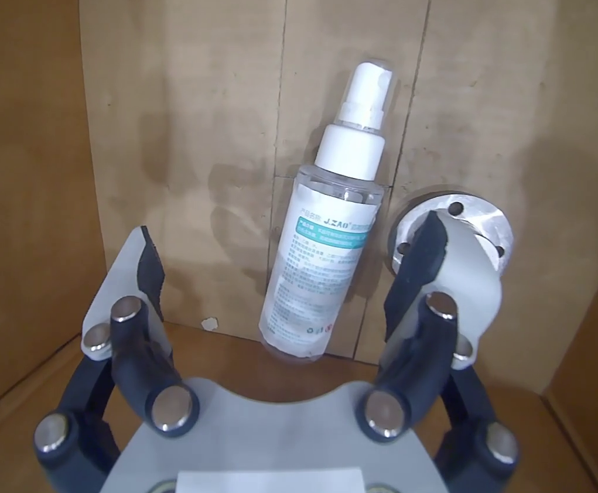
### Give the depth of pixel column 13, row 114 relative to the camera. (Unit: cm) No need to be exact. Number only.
11

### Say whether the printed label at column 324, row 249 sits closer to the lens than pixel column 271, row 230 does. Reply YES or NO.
YES

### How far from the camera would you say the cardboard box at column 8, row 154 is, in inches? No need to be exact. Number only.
4

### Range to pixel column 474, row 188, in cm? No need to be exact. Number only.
13

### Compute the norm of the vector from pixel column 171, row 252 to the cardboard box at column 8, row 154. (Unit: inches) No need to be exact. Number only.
4

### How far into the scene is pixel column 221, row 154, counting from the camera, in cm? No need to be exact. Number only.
14

